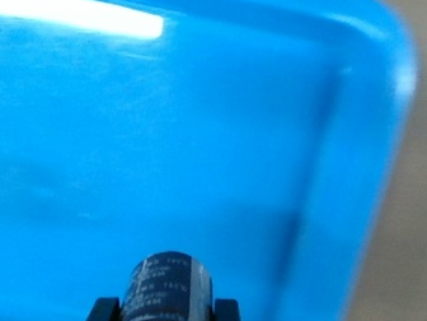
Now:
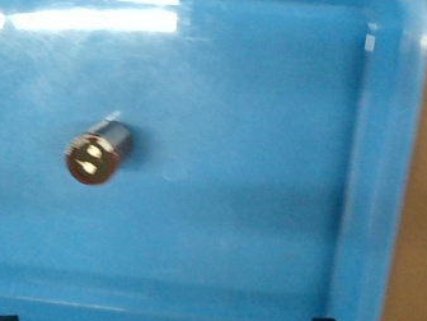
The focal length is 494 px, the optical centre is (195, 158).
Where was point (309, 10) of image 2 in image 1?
[275, 38]
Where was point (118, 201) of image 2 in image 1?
[28, 233]
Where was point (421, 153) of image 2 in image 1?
[385, 219]
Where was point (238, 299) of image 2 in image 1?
out of view
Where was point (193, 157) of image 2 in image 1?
[121, 192]
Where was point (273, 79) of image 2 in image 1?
[225, 113]
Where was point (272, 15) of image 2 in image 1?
[231, 38]
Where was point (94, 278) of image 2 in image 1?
out of view
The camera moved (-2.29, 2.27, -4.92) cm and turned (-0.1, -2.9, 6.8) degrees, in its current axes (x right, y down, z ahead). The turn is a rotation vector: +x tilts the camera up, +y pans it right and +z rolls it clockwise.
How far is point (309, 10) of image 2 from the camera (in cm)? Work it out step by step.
Match in image 1: (275, 38)
Lens distortion: small
With the camera's turn undone = (275, 38) rotated by (0.1, 2.9, -6.8) degrees = (286, 26)
Parallax in x = 286 - 309 = -23 px
Pixels from centre = 286 - 195 = 91 px
Depth = (focal length * move right - pixels from centre * move ahead) / parallax = (494 * (-2.29) - 91 * (-4.92)) / (-23) = (-1131.26 - (-447.72)) / (-23) = -683.54 / (-23) = 29.7 cm
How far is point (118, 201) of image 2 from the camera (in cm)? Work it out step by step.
Match in image 1: (28, 233)
Lens distortion: small
With the camera's turn undone = (28, 233) rotated by (0.1, 2.9, -6.8) degrees = (65, 248)
Parallax in x = 65 - 118 = -53 px
Pixels from centre = 65 - 195 = -130 px
Depth = (focal length * move right - pixels from centre * move ahead) / parallax = (494 * (-2.29) - (-130) * (-4.92)) / (-53) = (-1131.26 - 639.6) / (-53) = -1770.86 / (-53) = 33.4 cm
